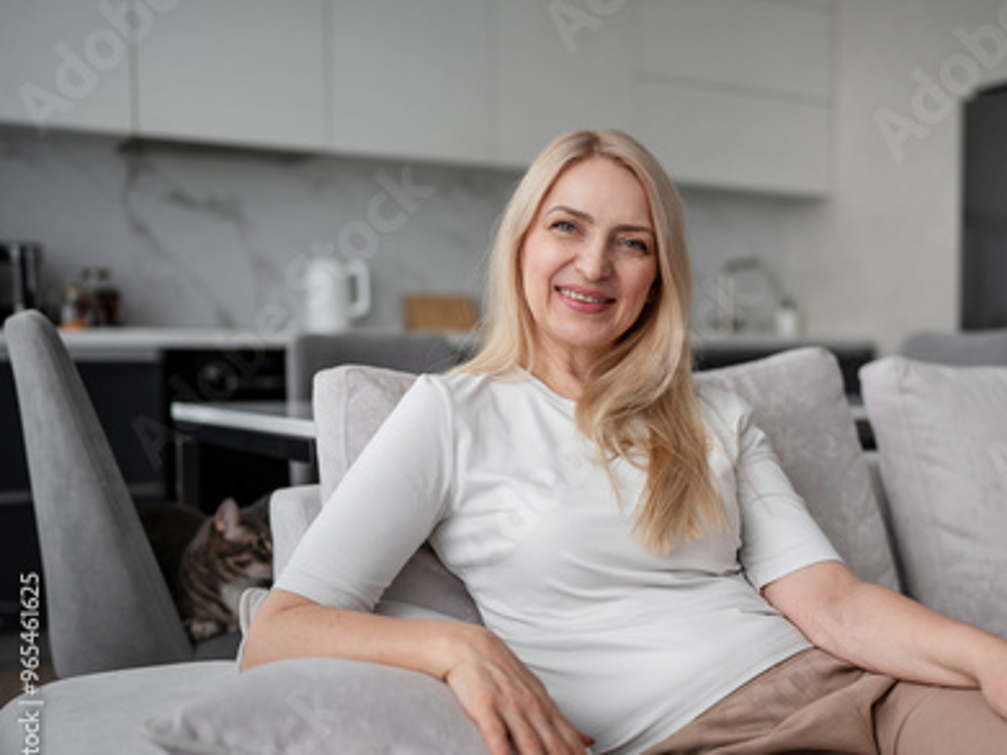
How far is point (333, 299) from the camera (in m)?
3.879
